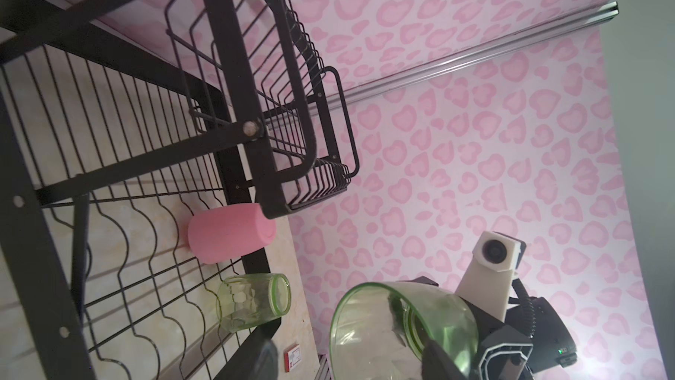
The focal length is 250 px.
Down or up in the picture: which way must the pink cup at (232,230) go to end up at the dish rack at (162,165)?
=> Up
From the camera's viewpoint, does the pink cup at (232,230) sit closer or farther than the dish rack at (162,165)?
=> Farther
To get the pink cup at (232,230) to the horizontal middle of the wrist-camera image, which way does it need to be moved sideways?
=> Right
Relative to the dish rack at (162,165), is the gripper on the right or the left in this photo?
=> Right
